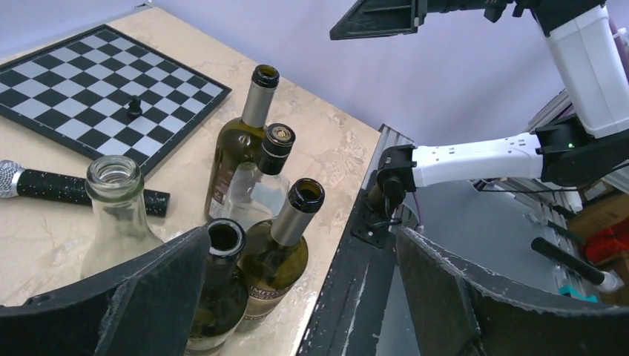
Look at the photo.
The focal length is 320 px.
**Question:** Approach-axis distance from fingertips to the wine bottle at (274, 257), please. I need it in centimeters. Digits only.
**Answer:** 6.8

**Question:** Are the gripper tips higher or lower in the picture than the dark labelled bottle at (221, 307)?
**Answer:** higher

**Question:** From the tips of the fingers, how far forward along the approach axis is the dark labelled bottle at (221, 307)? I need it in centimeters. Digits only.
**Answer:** 1.5

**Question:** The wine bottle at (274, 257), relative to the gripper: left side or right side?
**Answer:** left

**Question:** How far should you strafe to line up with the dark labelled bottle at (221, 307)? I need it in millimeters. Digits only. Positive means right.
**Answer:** -72

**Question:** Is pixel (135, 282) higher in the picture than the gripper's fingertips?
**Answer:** no

